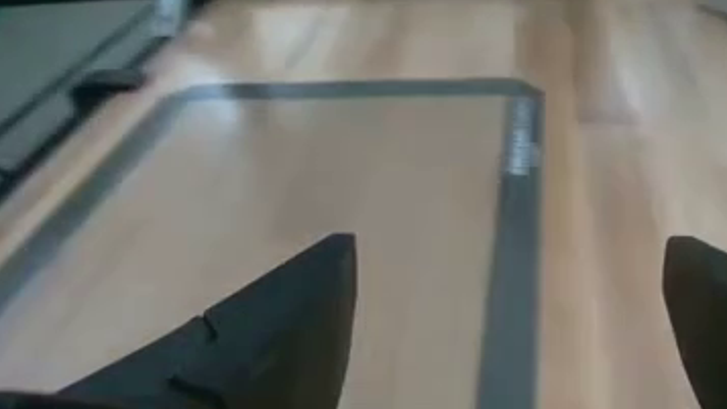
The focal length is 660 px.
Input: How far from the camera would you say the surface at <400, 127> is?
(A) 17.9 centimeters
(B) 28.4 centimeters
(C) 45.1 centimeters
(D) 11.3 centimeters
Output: C
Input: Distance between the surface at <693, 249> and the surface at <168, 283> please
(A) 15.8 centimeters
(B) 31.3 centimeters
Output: B
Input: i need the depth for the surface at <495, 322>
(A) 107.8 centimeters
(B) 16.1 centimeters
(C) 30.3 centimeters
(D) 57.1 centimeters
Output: C
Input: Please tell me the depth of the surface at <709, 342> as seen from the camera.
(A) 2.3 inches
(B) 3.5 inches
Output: B
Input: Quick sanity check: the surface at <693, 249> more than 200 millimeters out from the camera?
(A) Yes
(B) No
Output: B
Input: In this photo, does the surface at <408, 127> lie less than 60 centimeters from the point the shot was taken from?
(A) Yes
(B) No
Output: A
